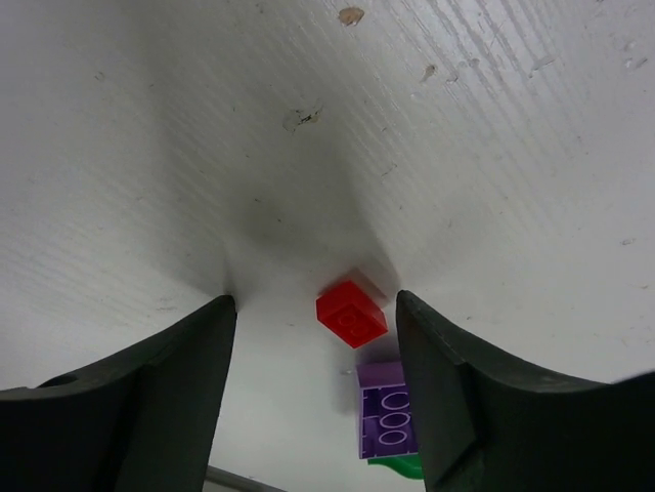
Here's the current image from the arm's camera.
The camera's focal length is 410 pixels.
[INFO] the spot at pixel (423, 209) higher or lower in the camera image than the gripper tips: higher
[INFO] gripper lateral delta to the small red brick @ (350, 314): 0.013 meters to the right
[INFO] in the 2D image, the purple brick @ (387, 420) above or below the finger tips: below
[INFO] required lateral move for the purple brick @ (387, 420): right
